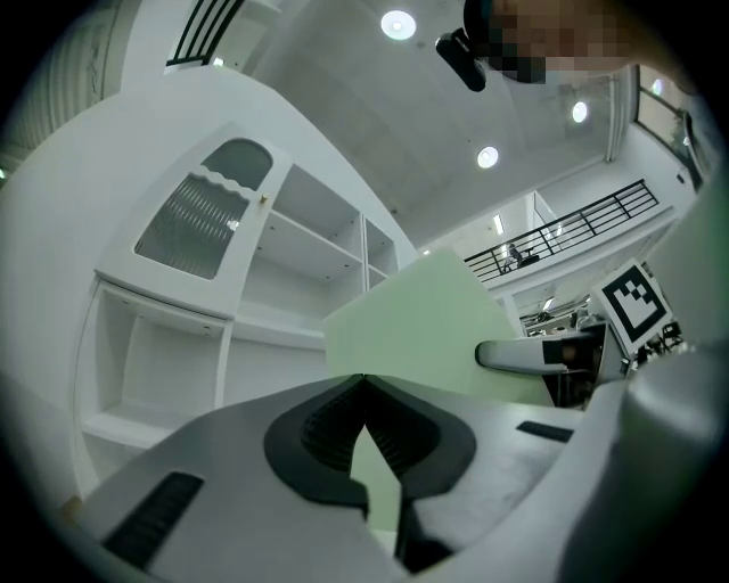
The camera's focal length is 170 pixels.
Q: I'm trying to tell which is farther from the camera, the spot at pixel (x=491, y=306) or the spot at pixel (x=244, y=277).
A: spot at pixel (x=244, y=277)
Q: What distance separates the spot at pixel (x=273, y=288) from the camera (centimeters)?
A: 60.0
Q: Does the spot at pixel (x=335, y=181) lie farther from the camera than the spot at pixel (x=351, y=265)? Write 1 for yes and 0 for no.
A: 1
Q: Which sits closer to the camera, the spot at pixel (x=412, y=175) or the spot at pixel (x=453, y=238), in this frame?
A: spot at pixel (x=412, y=175)
